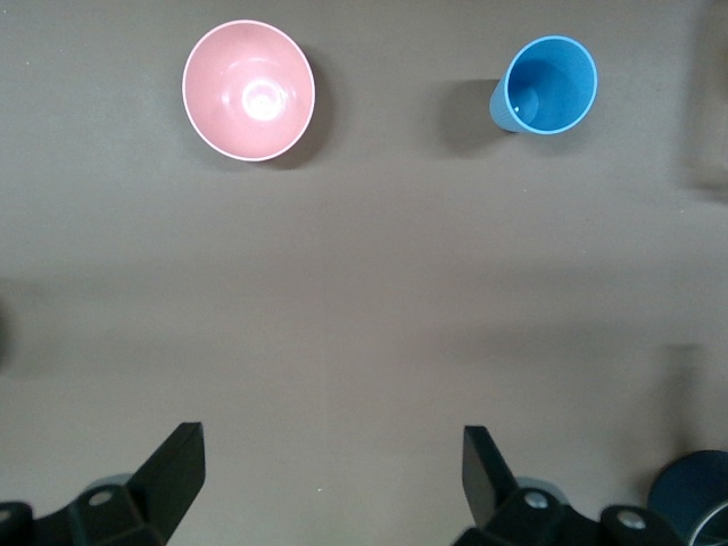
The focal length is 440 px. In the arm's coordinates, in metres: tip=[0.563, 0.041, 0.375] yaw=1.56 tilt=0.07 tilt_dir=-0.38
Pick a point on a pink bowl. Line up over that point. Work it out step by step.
Pink bowl: at (248, 91)
Going straight down, the gripper lands at: (362, 267)
Offset right in the picture ≈ -0.124 m
Offset up in the picture ≈ 0.204 m
Picture right, in the arm's axes = (cos(yaw), sin(yaw)) = (cos(1.56), sin(1.56)) = (0.011, 1.000)
Picture up, in the arm's axes = (-sin(yaw), cos(yaw)) = (-1.000, 0.011)
Move = offset right * picture right + offset up * picture up = -0.124 * (0.011, 1.000) + 0.204 * (-1.000, 0.011) = (-0.205, -0.122) m
Goal = tip + move = (0.563, 0.041) + (-0.205, -0.122) = (0.358, -0.081) m
Length of the move = sqrt((-0.205)^2 + (-0.122)^2) = 0.239 m
Lined up before moving (within 0.02 m)? 0.239 >= 0.02, so no
